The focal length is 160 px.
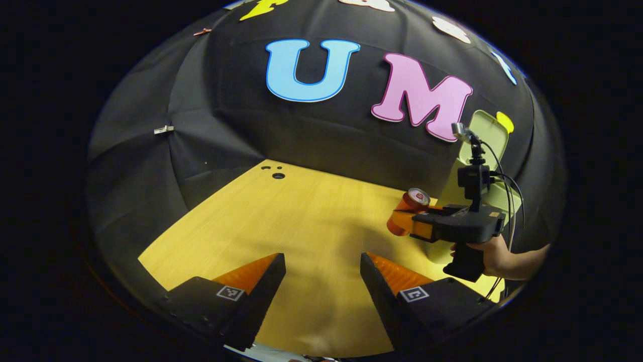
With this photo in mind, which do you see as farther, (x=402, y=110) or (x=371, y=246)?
(x=402, y=110)

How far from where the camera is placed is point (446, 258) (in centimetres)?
30.6

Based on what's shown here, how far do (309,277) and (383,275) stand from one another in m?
0.240

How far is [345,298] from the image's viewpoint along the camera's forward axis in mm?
247

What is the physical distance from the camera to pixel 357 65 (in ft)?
1.230

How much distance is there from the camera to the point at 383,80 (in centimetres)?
39.1

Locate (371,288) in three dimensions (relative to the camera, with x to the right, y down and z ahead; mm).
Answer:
(43, 100, 106)

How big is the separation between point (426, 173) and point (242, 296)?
2.273 feet

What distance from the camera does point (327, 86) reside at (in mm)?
440

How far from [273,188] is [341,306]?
469 millimetres

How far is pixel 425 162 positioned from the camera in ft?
1.728

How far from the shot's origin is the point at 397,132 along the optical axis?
19.54 inches

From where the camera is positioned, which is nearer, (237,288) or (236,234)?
(237,288)

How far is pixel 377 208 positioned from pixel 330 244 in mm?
260

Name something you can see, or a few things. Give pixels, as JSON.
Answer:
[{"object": "pale green bin", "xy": [495, 193]}]

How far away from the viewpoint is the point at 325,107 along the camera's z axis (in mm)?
497

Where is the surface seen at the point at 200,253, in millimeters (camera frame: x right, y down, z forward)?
(-277, 176, 257)

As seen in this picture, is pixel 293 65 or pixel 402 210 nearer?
pixel 402 210
